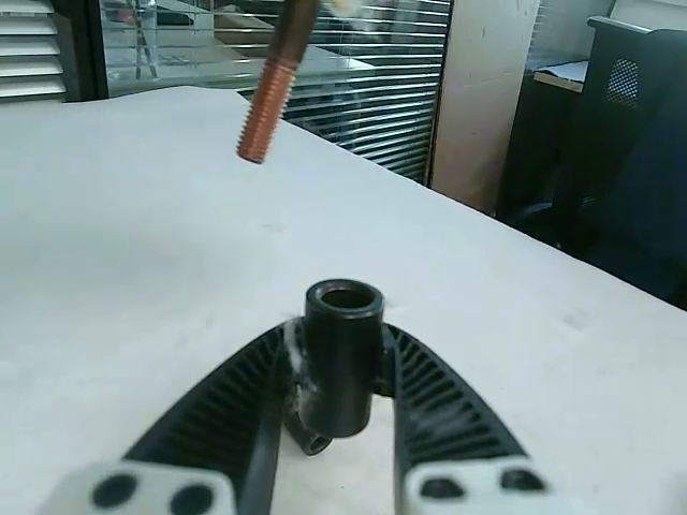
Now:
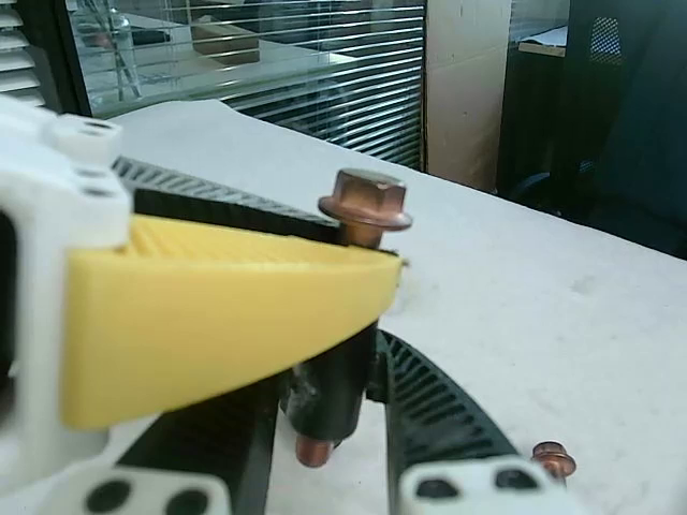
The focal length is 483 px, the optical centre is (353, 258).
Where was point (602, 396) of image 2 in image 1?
[585, 431]
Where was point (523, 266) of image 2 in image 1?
[519, 293]
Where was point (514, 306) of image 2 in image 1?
[507, 332]
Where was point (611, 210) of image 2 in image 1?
[609, 249]
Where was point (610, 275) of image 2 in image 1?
[603, 312]
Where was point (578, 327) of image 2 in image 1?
[567, 360]
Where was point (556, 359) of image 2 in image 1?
[543, 390]
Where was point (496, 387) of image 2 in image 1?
hidden
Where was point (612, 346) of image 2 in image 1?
[598, 382]
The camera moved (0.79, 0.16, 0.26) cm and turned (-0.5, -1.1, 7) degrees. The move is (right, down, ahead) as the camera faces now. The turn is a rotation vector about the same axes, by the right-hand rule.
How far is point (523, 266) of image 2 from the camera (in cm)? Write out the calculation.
In image 1: (519, 293)
Lens distortion: small
Corrected for the turn = (519, 293) rotated by (0.5, 1.1, -7) degrees = (532, 268)
Shift in x = 532 − 523 = 9 px, too small to triangulate
Estimated depth ≈ 36.2 cm
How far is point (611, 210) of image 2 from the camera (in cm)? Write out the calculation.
In image 1: (609, 249)
Lens distortion: small
Corrected for the turn = (609, 249) rotated by (0.5, 1.1, -7) degrees = (618, 213)
Shift in x = 618 − 611 = 7 px, too small to triangulate
Estimated depth ≈ 47.0 cm
